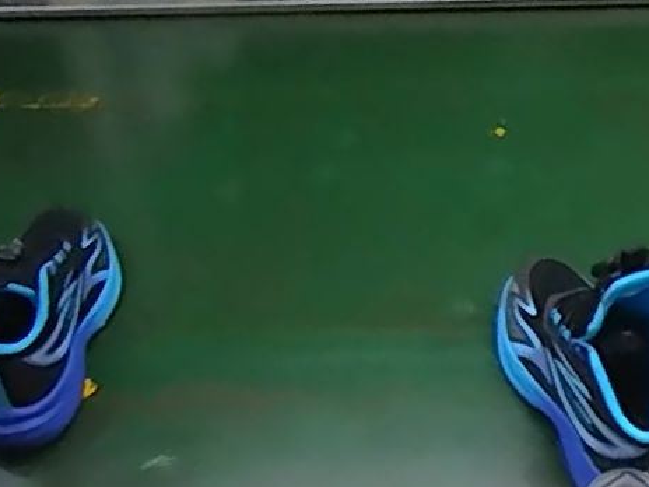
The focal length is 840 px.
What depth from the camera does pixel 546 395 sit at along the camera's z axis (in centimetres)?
64.7

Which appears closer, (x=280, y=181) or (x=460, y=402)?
(x=460, y=402)

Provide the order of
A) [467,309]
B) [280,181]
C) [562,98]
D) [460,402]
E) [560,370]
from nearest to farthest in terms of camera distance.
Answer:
[560,370] < [460,402] < [467,309] < [280,181] < [562,98]

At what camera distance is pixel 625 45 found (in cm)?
104.0

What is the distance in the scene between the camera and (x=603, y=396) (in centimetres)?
56.1

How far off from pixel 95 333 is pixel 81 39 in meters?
0.529

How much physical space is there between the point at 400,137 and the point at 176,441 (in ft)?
1.454

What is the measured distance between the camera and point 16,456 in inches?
24.61

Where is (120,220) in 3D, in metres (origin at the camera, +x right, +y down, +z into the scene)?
(-0.195, -0.022, 0.806)

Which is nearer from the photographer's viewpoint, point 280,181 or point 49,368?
point 49,368

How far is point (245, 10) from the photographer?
3.637 ft

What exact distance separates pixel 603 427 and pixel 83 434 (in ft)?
1.255

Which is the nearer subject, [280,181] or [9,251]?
[9,251]

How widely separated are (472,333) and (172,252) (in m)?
0.287

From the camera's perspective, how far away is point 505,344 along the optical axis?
67.4cm

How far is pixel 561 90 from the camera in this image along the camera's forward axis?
98.3 centimetres

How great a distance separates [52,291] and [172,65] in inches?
19.46

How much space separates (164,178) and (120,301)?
0.543 feet

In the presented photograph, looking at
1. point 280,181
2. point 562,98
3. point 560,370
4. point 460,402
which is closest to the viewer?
point 560,370

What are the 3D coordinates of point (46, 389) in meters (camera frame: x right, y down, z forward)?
(-0.206, 0.109, 0.626)

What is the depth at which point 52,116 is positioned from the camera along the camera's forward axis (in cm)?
95.1

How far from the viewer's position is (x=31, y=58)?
3.566 feet

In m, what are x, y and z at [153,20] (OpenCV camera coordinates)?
(-0.226, -0.294, 1.104)
